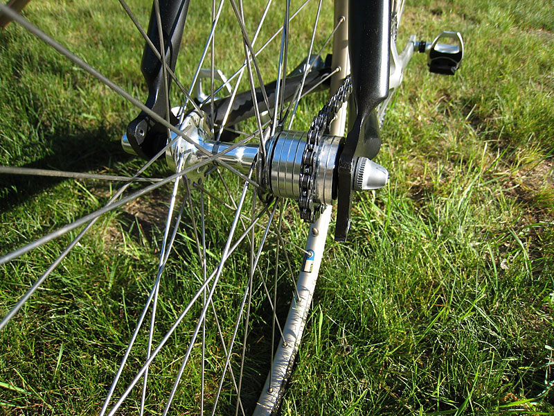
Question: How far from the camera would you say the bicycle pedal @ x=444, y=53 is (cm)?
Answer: 79.6 centimetres

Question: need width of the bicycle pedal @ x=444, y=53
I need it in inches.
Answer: 2.4 inches

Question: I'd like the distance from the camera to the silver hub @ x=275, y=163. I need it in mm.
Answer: 454 millimetres

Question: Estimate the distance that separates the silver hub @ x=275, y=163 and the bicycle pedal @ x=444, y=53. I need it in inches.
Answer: 16.8 inches

